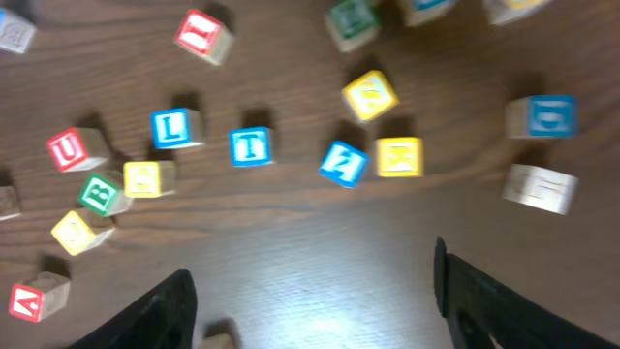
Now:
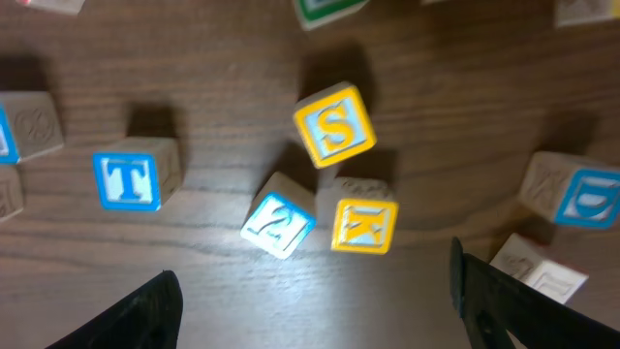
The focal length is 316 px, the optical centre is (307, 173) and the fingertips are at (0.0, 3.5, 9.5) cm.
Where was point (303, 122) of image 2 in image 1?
[349, 95]
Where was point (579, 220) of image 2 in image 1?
[550, 132]
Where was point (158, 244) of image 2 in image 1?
[261, 208]
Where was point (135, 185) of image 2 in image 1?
[253, 148]
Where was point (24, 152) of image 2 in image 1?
[193, 139]
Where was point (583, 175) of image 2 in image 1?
[534, 100]
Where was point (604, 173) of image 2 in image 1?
[549, 96]
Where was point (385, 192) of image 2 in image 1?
[409, 136]
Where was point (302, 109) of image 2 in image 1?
[347, 87]
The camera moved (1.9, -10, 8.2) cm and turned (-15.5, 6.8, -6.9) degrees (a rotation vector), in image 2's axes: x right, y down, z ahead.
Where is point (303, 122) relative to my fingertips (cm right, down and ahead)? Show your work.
In image 1: (349, 95)
Lens distortion: small
Corrected for the turn = (349, 95) rotated by (15.5, -6.8, 6.9) degrees = (329, 1)
Shift in y = 1 − 122 = -121 px
Pixels from centre = 1 − 173 = -172 px
Depth = (focal length × move down − pixels from centre × move ahead) / shift = (316 × (-10) − (-172) × 8.2) / (-121) = (-3160 − (-1410.4)) / (-121) = -1749.6 / (-121) = 14.5 cm
Right of the camera = (x − centre x) × depth / focal length = (303 − 307) × 14.5 / 316 = -0.2 cm
Down from the camera = (y − centre y) × depth / focal length = (122 − 173) × 14.5 / 316 = -2.3 cm
From the fingertips = (right, down, depth) − fingertips = (-0.2, -2.3, 14.5) − (0.0, 3.5, 9.5) = (-0.2, -5.8, 5.0) cm
Between the fingers? no
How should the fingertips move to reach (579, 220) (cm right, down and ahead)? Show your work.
In image 1: (550, 132)
Lens distortion: small
Corrected for the turn = (550, 132) rotated by (15.5, -6.8, 6.9) degrees = (515, 75)
Shift in y = 75 − 220 = -145 px
Pixels from centre = 75 − 173 = -98 px
Depth = (focal length × move down − pixels from centre × move ahead) / shift = (316 × (-10) − (-98) × 8.2) / (-145) = (-3160 − (-803.6)) / (-145) = -2356.4 / (-145) = 16.3 cm
Right of the camera ≈ 14.3 cm
Down from the camera ≈ 2.5 cm
From the fingertips = (right, down, depth) − fingertips = (14.3, 2.5, 16.3) − (0.0, 3.5, 9.5) = (14.3, -1.0, 6.8) cm
Between the fingers? no
